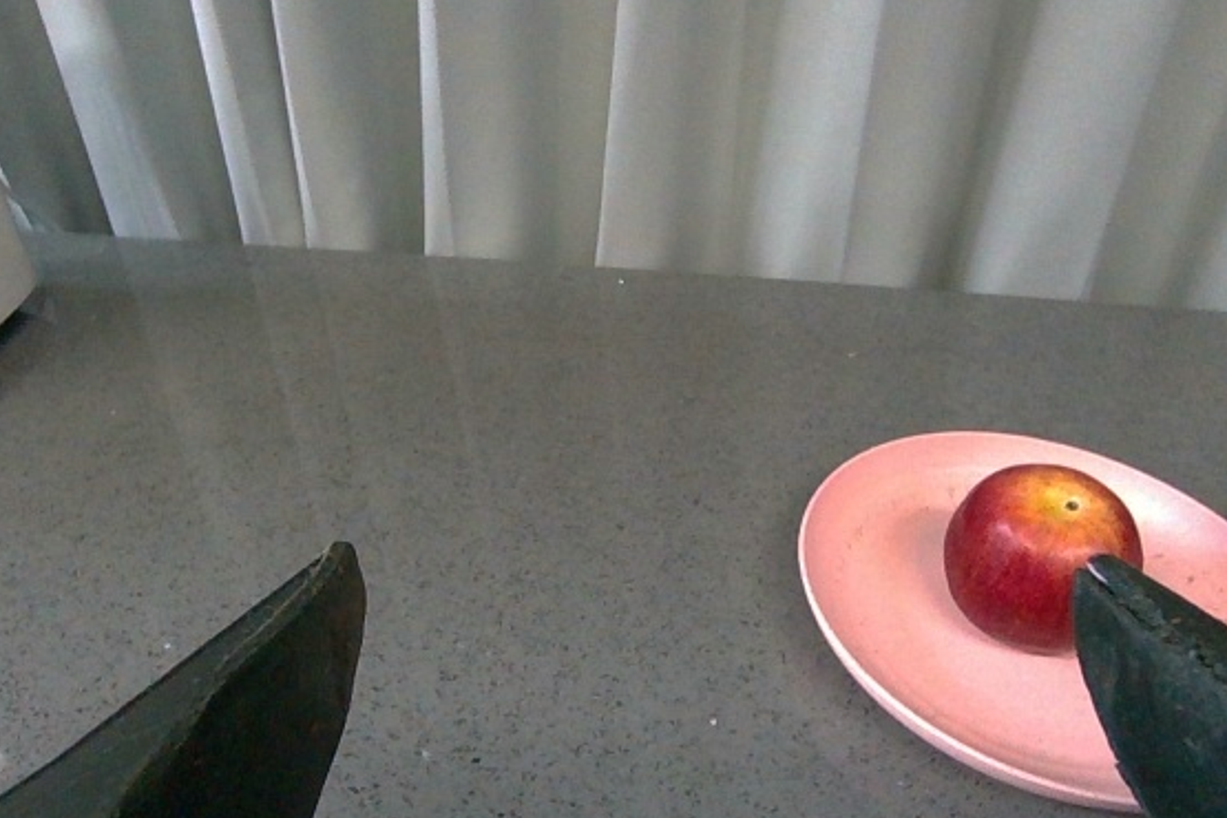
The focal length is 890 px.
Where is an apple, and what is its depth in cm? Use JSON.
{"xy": [1035, 520], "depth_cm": 36.5}
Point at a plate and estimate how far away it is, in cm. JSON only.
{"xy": [956, 697], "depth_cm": 37.3}
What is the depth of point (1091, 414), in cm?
56.6
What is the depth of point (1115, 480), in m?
0.47
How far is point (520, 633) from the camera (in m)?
0.41
